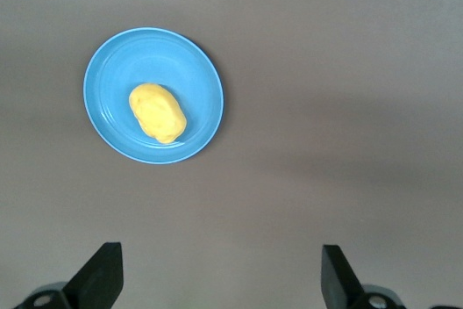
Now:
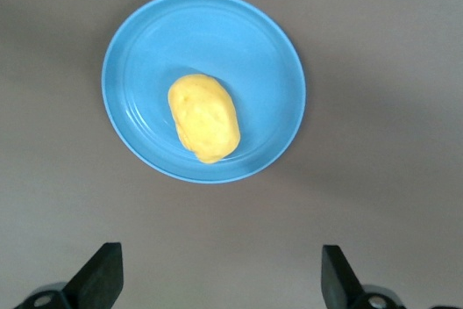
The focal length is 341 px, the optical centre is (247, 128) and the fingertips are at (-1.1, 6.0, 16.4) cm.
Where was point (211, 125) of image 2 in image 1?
[159, 113]
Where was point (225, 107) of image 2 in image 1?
[166, 100]
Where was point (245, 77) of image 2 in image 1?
[179, 80]
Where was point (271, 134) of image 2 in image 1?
[208, 116]
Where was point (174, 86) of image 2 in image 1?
[131, 94]
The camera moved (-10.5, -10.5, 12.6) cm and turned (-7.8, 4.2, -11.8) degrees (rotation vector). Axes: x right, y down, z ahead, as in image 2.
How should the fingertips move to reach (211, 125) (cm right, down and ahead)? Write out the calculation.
In image 1: (159, 113)
Lens distortion: small
Corrected for the turn = (159, 113) rotated by (7.8, -4.2, 11.8) degrees = (140, 44)
Parallax in y = 44 − 125 = -81 px
Pixels from centre = 44 − 128 = -84 px
Depth = (focal length × move down − pixels from centre × move ahead) / parallax = (341 × (-10.5) − (-84) × 12.6) / (-81) = (-3580.5 − (-1058.4)) / (-81) = -2522.1 / (-81) = 31.1 cm
Right of the camera = (x − centre x) × depth / focal length = (211 − 247) × 31.1 / 341 = -3.3 cm
Down from the camera = (y − centre y) × depth / focal length = (125 − 128) × 31.1 / 341 = -0.3 cm
From the fingertips = (right, down, depth) − fingertips = (-3.3, -0.3, 31.1) − (-1.1, 6.0, 16.4) = (-2.2, -6.3, 14.7) cm
Between the fingers? no
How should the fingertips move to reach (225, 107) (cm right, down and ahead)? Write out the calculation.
In image 1: (166, 100)
Lens distortion: small
Corrected for the turn = (166, 100) rotated by (7.8, -4.2, 11.8) degrees = (150, 32)
Parallax in x = 150 − 225 = -75 px
Pixels from centre = 150 − 247 = -97 px
Depth = (focal length × move right − pixels from centre × move ahead) / parallax = (341 × (-10.5) − (-97) × 12.6) / (-75) = (-3580.5 − (-1222.2)) / (-75) = -2358.3 / (-75) = 31.4 cm
Right of the camera = (x − centre x) × depth / focal length = (225 − 247) × 31.4 / 341 = -2.0 cm
Down from the camera = (y − centre y) × depth / focal length = (107 − 128) × 31.4 / 341 = -1.9 cm
From the fingertips = (right, down, depth) − fingertips = (-2.0, -1.9, 31.4) − (-1.1, 6.0, 16.4) = (-0.9, -7.9, 15.0) cm
Between the fingers? no
